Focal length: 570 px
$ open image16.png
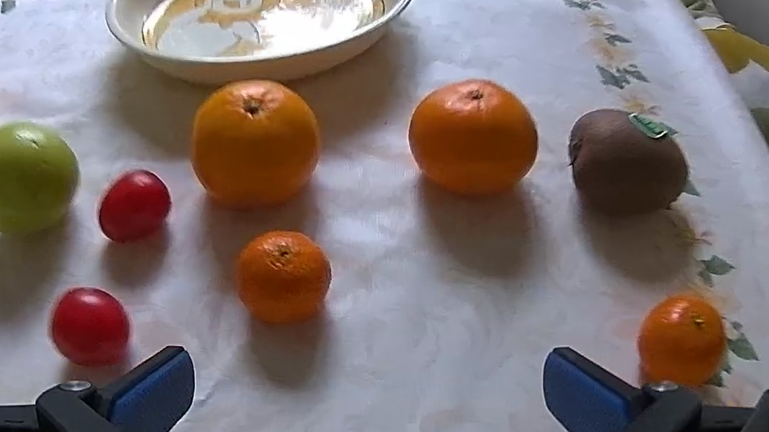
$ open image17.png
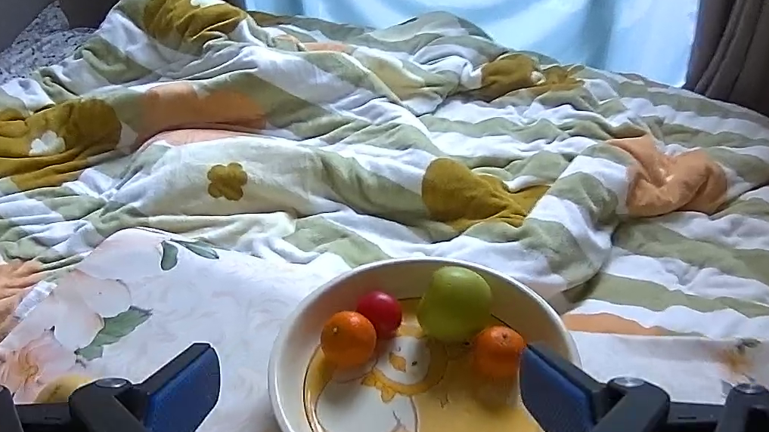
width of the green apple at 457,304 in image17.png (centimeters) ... 4.8
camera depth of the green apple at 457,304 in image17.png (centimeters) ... 36.1
